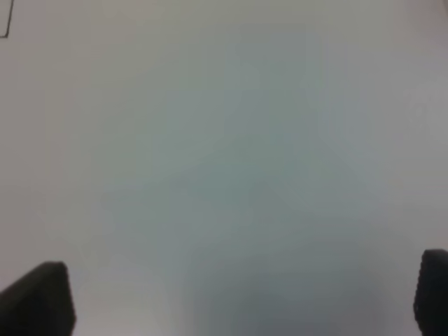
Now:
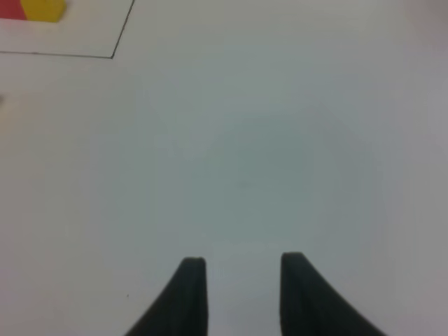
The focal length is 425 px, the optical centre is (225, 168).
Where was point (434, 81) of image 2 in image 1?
[376, 26]
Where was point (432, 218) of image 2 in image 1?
[374, 197]
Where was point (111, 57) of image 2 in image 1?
[2, 33]
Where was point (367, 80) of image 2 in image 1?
[304, 33]
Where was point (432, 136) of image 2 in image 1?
[374, 98]
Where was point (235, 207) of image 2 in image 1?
[171, 215]
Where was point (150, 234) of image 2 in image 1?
[81, 262]
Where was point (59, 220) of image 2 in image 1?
out of view
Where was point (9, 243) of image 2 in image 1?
out of view
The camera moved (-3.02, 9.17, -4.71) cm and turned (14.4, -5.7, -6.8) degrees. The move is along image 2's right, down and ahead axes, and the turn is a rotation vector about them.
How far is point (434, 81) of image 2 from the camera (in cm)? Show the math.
Same point in image 1: (376, 26)
Lens distortion: small
Corrected for the turn = (376, 26) rotated by (-14.4, 5.7, 6.8) degrees = (427, 155)
Disparity in y = 155 − 81 = 74 px
Pixels from centre = 155 − 168 = -13 px
Depth = (focal length × move down − pixels from centre × move ahead) ÷ disparity = (425 × 9.17 − (-13) × (-4.71)) ÷ 74 = (3897.25 − 61.23) ÷ 74 = 3836.02 ÷ 74 = 51.8 cm
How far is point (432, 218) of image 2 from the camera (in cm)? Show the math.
Same point in image 1: (374, 197)
Lens distortion: small
Corrected for the turn = (374, 197) rotated by (-14.4, 5.7, 6.8) degrees = (422, 335)
Disparity in y = 335 − 218 = 117 px
Pixels from centre = 335 − 168 = 167 px
Depth = (focal length × move down − pixels from centre × move ahead) ÷ disparity = (425 × 9.17 − 167 × (-4.71)) ÷ 117 = (3897.25 − (-786.57)) ÷ 117 = 4683.82 ÷ 117 = 40.0 cm
